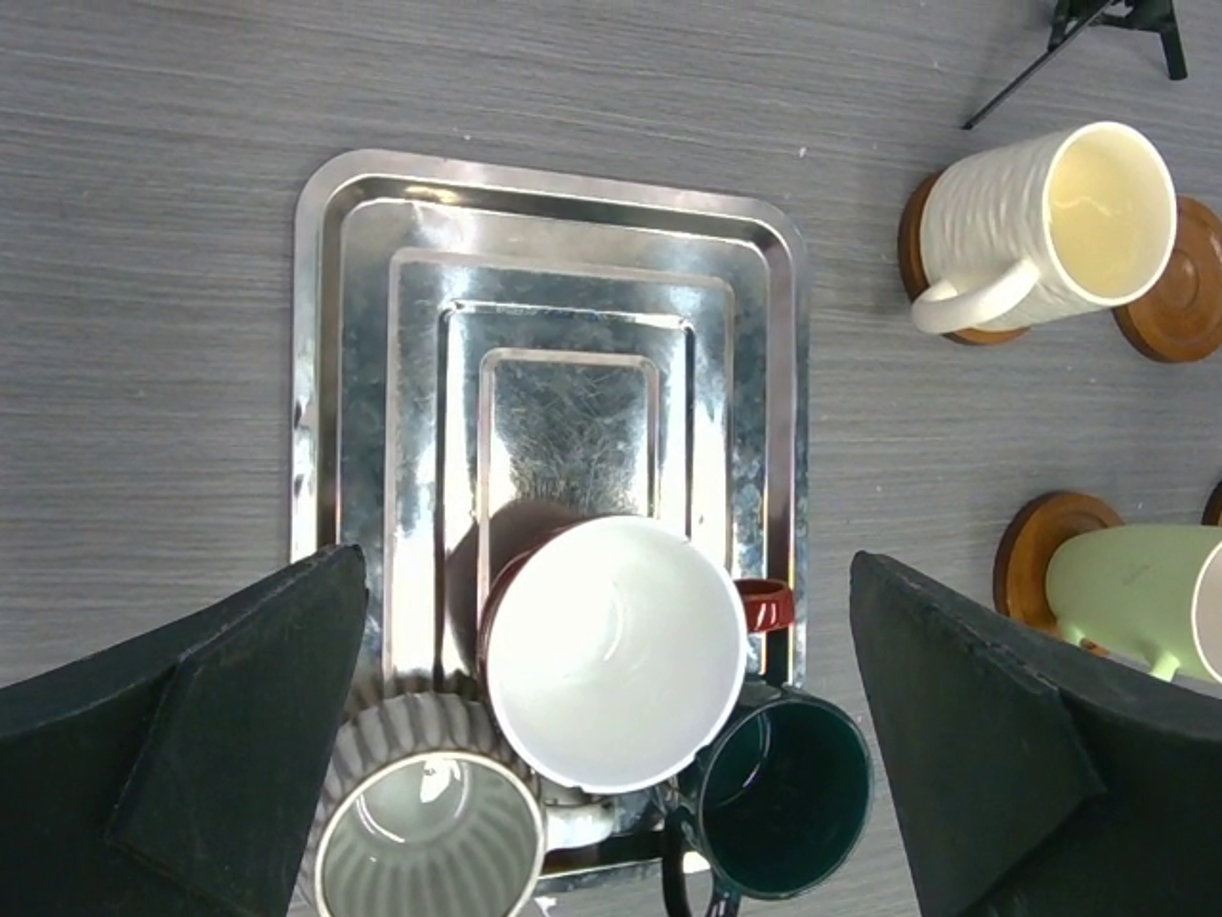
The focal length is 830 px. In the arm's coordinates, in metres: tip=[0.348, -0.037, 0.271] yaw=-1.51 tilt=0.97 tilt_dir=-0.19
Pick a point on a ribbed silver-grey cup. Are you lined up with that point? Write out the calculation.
Ribbed silver-grey cup: pixel (430, 839)
Spot straight below the gripper: (428, 528)
Gap right in the picture ≈ 0.000 m
Gap up in the picture ≈ -0.139 m
Picture right, in the arm's axes = (cos(yaw), sin(yaw)) = (cos(-1.51), sin(-1.51)) = (0.061, -0.998)
Picture up, in the arm's axes = (-sin(yaw), cos(yaw)) = (0.998, 0.061)
Move = gap right × picture right + gap up × picture up = 0.000 × (0.061, -0.998) + (-0.139) × (0.998, 0.061) = (-0.139, -0.008) m
New position = tip + move = (0.348, -0.037) + (-0.139, -0.008) = (0.209, -0.045) m
Length of the move = √((-0.139)² + (-0.008)²) = 0.139 m
Lined up (within 0.02 m)? 0.139 ≥ 0.02, so no
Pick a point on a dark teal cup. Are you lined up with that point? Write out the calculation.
Dark teal cup: pixel (772, 788)
Spot straight below the gripper: (428, 528)
Gap right in the picture ≈ 0.171 m
Gap up in the picture ≈ -0.134 m
Picture right, in the arm's axes = (cos(yaw), sin(yaw)) = (cos(-1.51), sin(-1.51)) = (0.061, -0.998)
Picture up, in the arm's axes = (-sin(yaw), cos(yaw)) = (0.998, 0.061)
Move = gap right × picture right + gap up × picture up = 0.171 × (0.061, -0.998) + (-0.134) × (0.998, 0.061) = (-0.123, -0.179) m
New position = tip + move = (0.348, -0.037) + (-0.123, -0.179) = (0.225, -0.216) m
Length of the move = √((-0.123)² + (-0.179)²) = 0.217 m
Lined up (within 0.02 m)? 0.217 ≥ 0.02, so no
